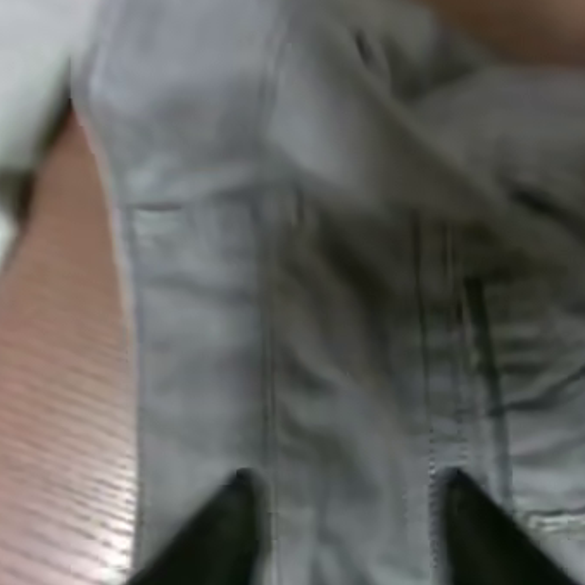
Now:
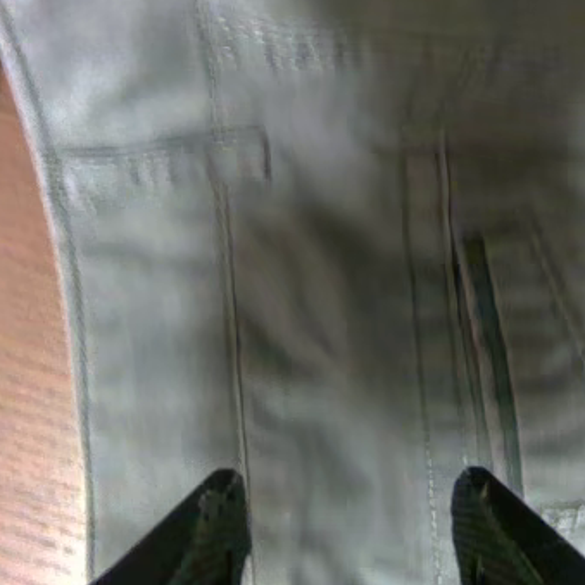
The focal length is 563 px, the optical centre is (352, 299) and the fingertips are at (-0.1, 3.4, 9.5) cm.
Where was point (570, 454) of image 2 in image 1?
[554, 467]
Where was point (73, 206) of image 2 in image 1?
[140, 245]
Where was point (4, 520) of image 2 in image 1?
[52, 512]
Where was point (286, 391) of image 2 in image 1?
[310, 405]
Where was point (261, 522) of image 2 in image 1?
[286, 516]
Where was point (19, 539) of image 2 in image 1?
[64, 530]
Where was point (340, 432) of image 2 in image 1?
[356, 441]
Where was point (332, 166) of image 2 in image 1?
[352, 213]
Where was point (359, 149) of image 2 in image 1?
[378, 203]
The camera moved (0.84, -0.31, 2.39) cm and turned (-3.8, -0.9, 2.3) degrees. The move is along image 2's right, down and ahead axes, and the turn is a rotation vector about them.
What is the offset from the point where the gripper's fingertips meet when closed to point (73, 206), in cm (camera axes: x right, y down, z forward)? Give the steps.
Match in image 1: (140, 245)
Lens distortion: small
Without the rotation = (140, 245) rotated by (3.8, 0.9, -2.3) degrees = (146, 216)
Shift in x = 146 − 73 = 73 px
Pixels from centre = 146 − 352 = -206 px
Depth = (focal length × move right − pixels from centre × move ahead) ÷ shift = (563 × 0.84 − (-206) × 2.39) ÷ 73 = (472.92 − (-492.34)) ÷ 73 = 965.26 ÷ 73 = 13.2 cm
Right of the camera = (x − centre x) × depth ÷ focal length = (73 − 352) × 13.2 ÷ 563 = -6.5 cm
Down from the camera = (y − centre y) × depth ÷ focal length = (206 − 299) × 13.2 ÷ 563 = -2.2 cm
Offset = (right, down, depth) − fingertips = (-6.5, -2.2, 13.2) − (-0.1, 3.4, 9.5) = (-6.4, -5.6, 3.7) cm
If I closed now, would that point be between the fingertips? no
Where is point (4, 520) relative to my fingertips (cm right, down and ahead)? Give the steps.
Match in image 1: (52, 512)
Lens distortion: small
Without the rotation = (52, 512) rotated by (3.8, 0.9, -2.3) degrees = (78, 480)
Shift in x = 78 − 4 = 74 px
Pixels from centre = 78 − 352 = -274 px
Depth = (focal length × move right − pixels from centre × move ahead) ÷ shift = (563 × 0.84 − (-274) × 2.39) ÷ 74 = (472.92 − (-654.86)) ÷ 74 = 1127.78 ÷ 74 = 15.2 cm
Right of the camera ≈ -9.5 cm
Down from the camera ≈ 6.1 cm
Offset = (right, down, depth) − fingertips = (-9.5, 6.1, 15.2) − (-0.1, 3.4, 9.5) = (-9.4, 2.7, 5.7) cm
If I closed now, would that point be between the fingertips? no
